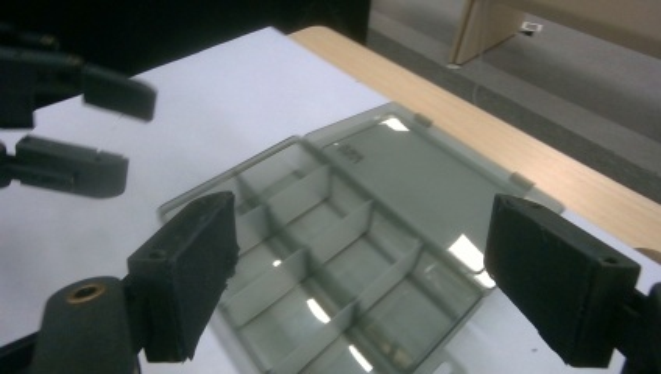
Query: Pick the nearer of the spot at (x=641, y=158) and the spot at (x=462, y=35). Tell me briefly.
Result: The spot at (x=641, y=158) is closer to the camera.
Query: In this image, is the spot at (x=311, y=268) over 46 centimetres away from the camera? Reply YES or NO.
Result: NO
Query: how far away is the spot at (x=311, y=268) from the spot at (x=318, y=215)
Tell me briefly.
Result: Around 6.1 centimetres, point to point.
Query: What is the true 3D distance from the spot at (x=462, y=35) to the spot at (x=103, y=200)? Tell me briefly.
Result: roughly 171.5 centimetres
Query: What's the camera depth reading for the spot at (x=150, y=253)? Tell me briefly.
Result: 6.4 centimetres, roughly.
